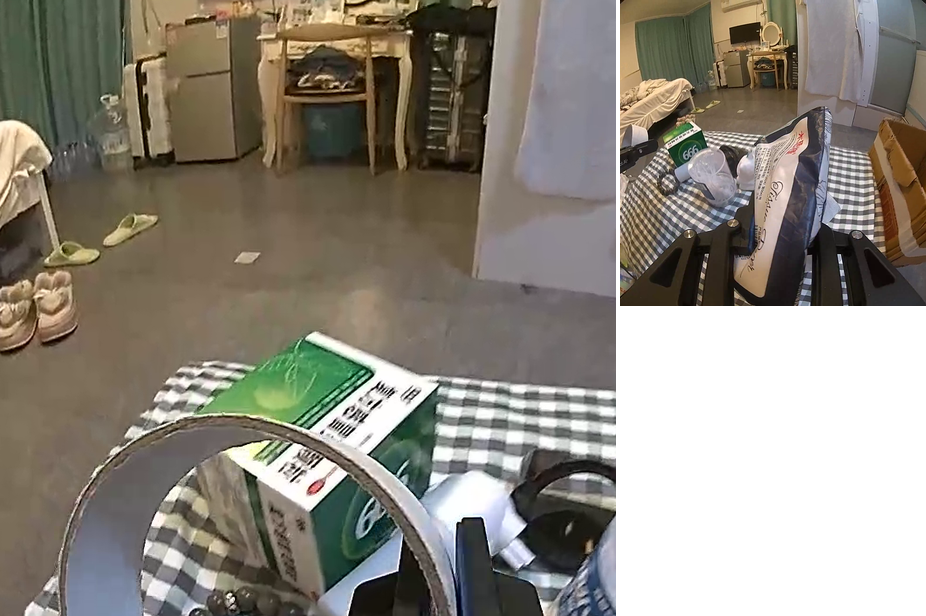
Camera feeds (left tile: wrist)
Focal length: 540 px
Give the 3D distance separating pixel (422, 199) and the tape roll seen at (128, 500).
7.0 feet
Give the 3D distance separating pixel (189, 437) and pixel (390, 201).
6.9 feet
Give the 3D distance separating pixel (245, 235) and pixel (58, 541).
4.2 feet
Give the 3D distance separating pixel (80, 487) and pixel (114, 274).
3.1 feet
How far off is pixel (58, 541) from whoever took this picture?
2.8 feet
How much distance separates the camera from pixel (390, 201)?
7.0 feet
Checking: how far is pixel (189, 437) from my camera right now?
0.4 feet
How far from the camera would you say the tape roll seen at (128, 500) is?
0.4 feet
